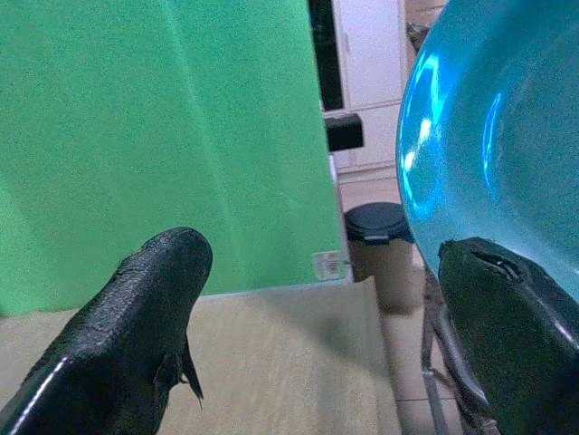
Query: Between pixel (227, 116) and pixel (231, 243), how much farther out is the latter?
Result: 4.8 centimetres
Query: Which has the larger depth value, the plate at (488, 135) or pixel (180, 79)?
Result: pixel (180, 79)
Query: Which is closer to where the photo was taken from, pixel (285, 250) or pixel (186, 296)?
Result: pixel (186, 296)
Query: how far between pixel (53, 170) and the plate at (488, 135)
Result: 31.8 centimetres
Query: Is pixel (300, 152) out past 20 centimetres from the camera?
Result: yes
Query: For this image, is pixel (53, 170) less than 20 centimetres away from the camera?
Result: no
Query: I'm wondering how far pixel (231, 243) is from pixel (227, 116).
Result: 10.7 centimetres
